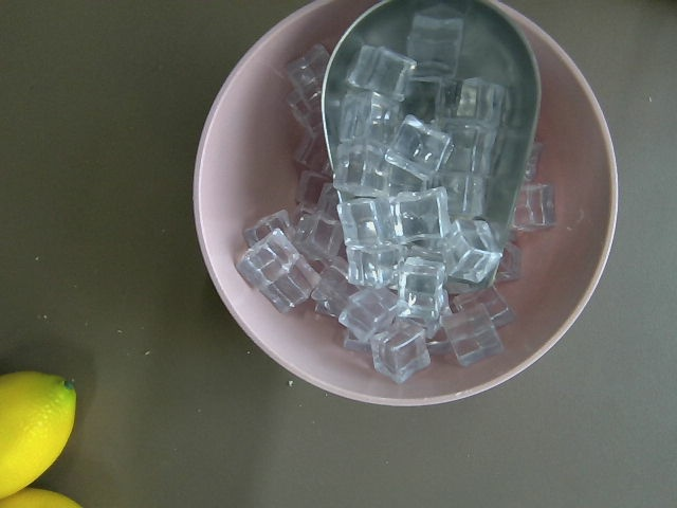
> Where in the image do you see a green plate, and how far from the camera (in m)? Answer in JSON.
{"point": null, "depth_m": null}
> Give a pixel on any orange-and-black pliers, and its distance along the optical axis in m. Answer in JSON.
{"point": null, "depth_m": null}
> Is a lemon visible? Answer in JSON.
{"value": true}
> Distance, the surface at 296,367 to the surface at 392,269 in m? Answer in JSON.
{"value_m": 0.067}
